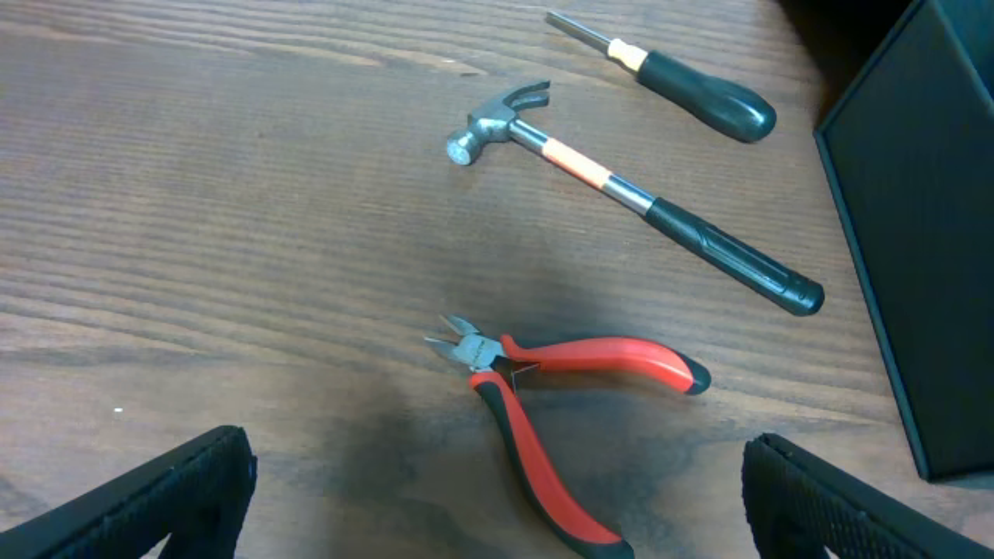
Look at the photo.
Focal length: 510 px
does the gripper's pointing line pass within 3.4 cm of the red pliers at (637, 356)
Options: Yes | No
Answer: No
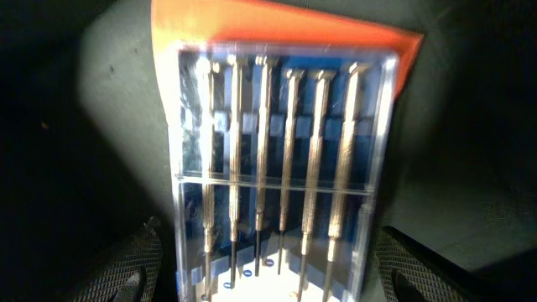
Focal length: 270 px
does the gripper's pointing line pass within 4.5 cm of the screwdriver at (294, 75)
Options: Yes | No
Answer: No
